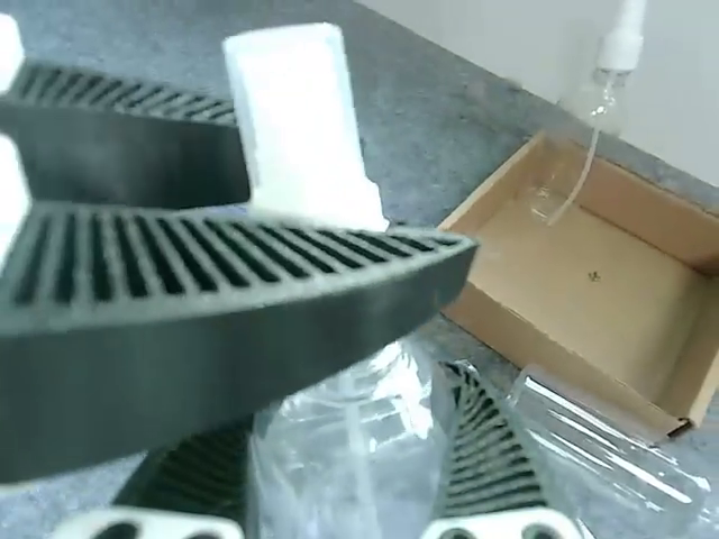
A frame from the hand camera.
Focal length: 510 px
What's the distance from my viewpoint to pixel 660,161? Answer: Approximately 42.3 cm
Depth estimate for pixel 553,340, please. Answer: Approximately 25.3 cm
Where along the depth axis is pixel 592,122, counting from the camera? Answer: Approximately 30.3 cm
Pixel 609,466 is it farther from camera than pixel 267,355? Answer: Yes
